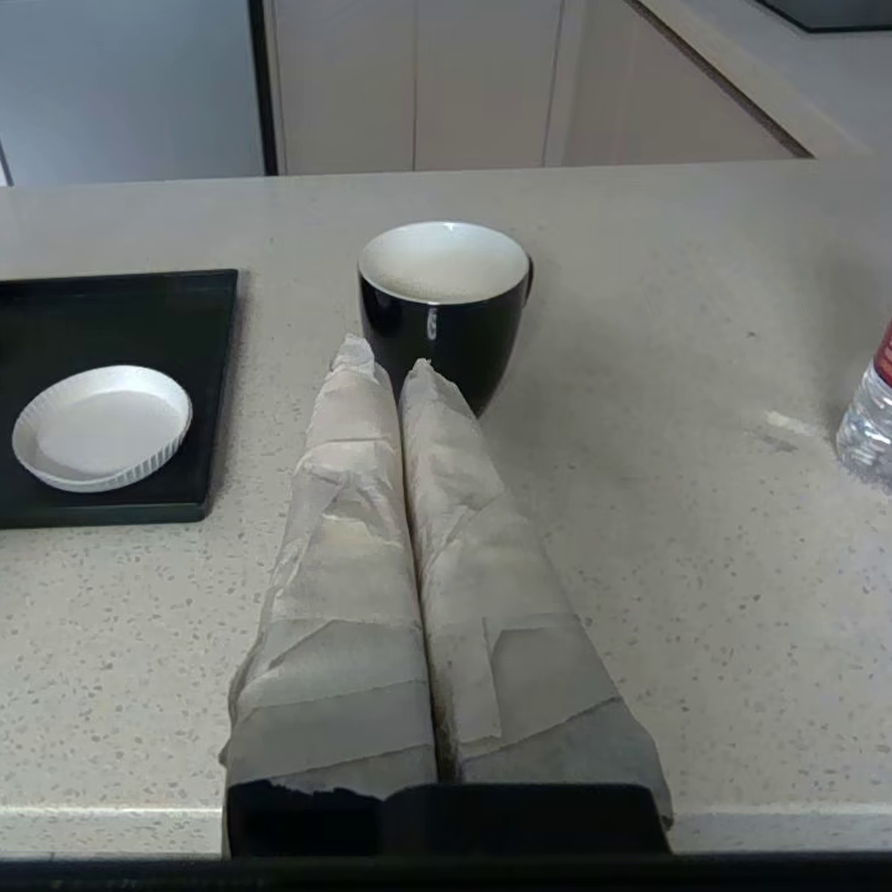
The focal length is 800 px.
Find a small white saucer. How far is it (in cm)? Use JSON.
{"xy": [100, 429], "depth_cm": 44.4}
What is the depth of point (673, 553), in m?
0.38
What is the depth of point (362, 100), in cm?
165.3
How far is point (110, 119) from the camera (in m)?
1.62
